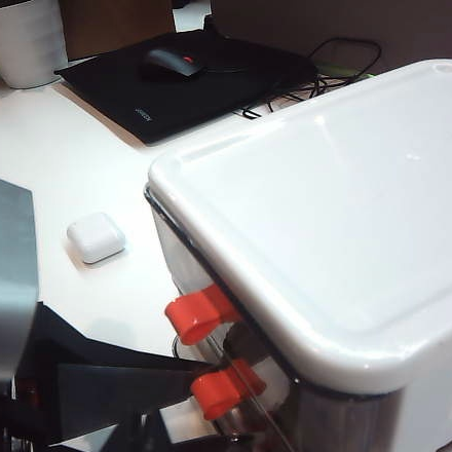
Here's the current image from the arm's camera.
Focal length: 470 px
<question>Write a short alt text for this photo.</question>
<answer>A robot gripper's view of a white desk with a lidded container, a small white case and a computer mouse on a black mat.</answer>
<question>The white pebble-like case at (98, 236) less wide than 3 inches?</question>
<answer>yes</answer>
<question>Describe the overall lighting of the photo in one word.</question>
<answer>Bright</answer>
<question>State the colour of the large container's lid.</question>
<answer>White</answer>
